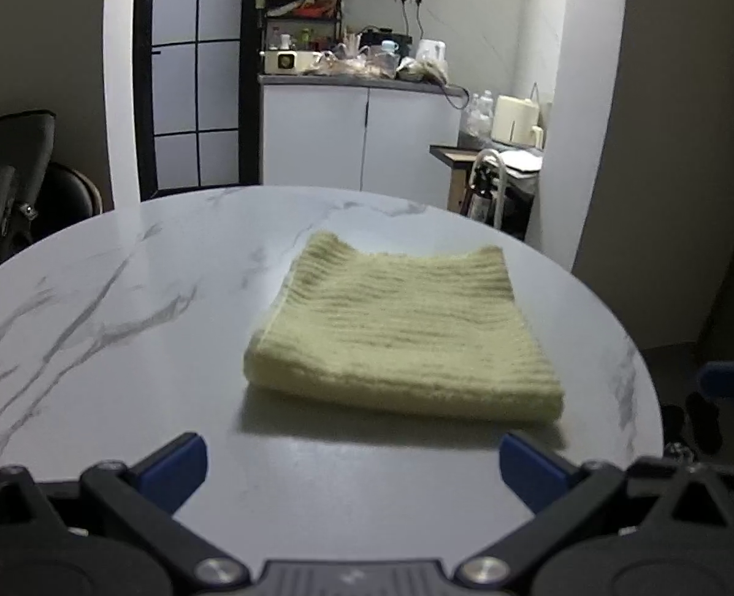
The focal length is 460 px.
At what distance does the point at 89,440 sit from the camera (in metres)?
0.182

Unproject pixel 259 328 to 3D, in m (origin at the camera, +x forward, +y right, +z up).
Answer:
(0.232, -0.056, -0.016)

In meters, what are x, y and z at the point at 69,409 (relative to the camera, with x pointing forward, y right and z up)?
(0.196, -0.157, -0.057)

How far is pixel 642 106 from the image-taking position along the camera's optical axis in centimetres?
95.7

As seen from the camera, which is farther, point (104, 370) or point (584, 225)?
point (584, 225)

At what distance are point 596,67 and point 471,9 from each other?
171.3 centimetres

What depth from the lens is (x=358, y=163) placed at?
211.7cm

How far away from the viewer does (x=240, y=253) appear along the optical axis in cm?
37.5

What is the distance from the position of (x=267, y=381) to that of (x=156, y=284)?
0.158 metres

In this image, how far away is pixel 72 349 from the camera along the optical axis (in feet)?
0.786

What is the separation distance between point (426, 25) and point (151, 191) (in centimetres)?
186.3

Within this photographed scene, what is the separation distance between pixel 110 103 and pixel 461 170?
1283 millimetres

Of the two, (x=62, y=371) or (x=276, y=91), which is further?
(x=276, y=91)

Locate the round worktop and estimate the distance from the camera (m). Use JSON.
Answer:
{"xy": [69, 327], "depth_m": 0.258}

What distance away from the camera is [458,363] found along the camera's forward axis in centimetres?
24.2

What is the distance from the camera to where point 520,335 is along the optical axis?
0.898ft

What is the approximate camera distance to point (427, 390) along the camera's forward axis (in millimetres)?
218

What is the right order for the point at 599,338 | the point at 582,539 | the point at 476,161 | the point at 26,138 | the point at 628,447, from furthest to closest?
the point at 476,161 > the point at 26,138 > the point at 599,338 > the point at 628,447 > the point at 582,539
